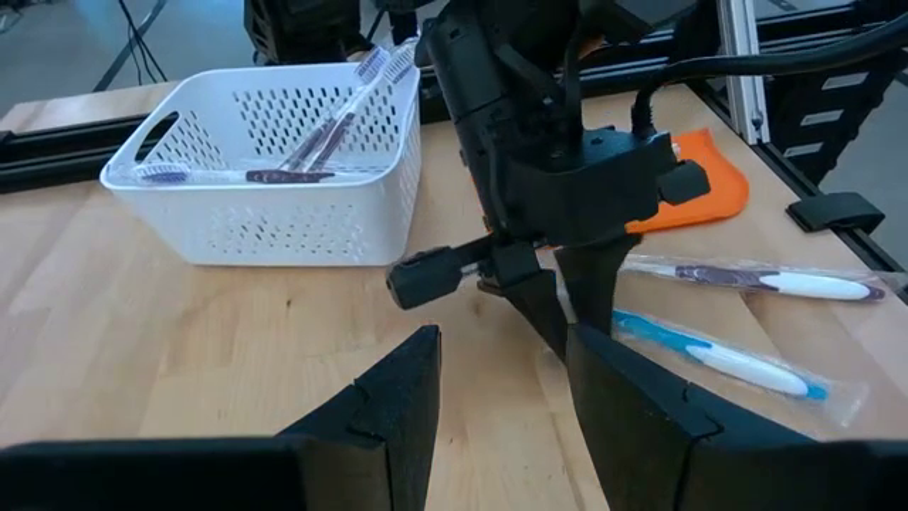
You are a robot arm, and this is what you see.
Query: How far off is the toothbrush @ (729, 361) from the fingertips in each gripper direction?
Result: right 5.6 in, down 3.4 in, forward 5.0 in
